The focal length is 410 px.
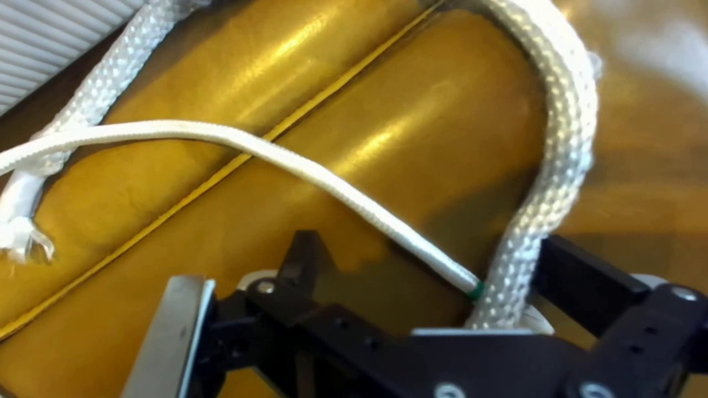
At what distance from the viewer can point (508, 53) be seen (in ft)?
0.513

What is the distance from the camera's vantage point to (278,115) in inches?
6.77

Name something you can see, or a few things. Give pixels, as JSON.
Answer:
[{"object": "thinner white cord", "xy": [332, 183]}, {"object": "thick white braided rope", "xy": [569, 110]}]

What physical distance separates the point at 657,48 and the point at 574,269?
0.090 metres

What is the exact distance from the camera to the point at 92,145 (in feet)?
0.598

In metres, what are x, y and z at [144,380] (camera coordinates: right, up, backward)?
(-0.041, -0.036, -0.080)

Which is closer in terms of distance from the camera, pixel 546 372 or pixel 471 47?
pixel 546 372

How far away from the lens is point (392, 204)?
6.32 inches

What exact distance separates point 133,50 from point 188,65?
0.090 ft

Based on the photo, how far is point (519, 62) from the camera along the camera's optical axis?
155mm

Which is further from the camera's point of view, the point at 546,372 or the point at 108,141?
the point at 108,141

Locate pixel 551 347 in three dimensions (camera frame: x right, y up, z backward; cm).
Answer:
(4.2, -3.2, -8.7)

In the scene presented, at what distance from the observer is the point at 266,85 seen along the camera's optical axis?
0.555 ft

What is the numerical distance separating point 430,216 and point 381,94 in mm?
53

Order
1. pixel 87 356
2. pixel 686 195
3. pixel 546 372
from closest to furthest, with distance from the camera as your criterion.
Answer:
1. pixel 546 372
2. pixel 686 195
3. pixel 87 356

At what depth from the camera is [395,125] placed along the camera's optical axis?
16.1 cm

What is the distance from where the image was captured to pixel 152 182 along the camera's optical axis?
176 mm

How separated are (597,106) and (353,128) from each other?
0.304 ft
